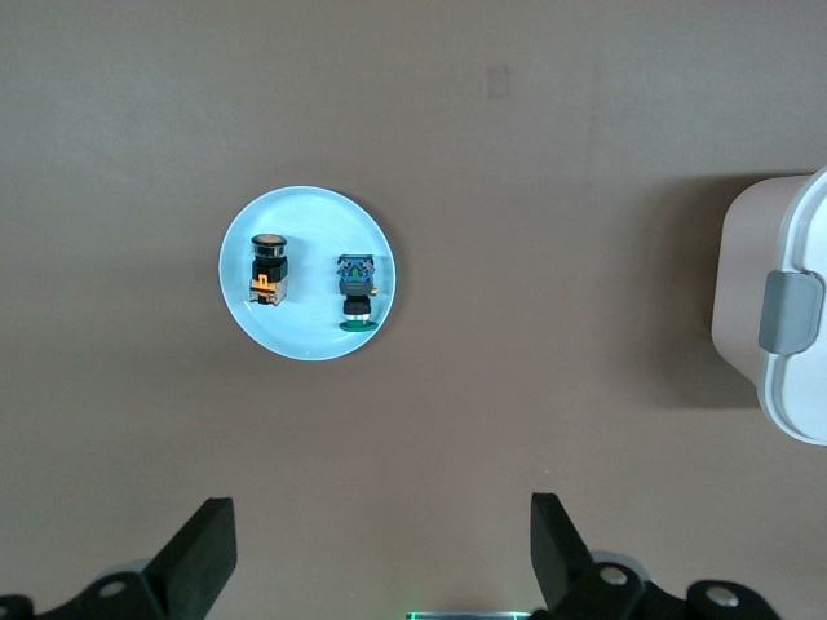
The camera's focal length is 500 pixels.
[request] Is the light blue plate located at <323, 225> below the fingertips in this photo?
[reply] no
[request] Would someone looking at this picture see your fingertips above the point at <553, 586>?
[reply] yes
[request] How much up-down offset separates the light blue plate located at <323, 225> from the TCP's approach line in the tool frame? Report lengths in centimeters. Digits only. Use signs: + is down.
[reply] -12.4
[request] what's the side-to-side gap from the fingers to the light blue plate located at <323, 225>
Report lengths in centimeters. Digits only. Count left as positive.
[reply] 8.8
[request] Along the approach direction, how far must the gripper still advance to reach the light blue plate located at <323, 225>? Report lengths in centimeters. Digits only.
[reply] 37.0
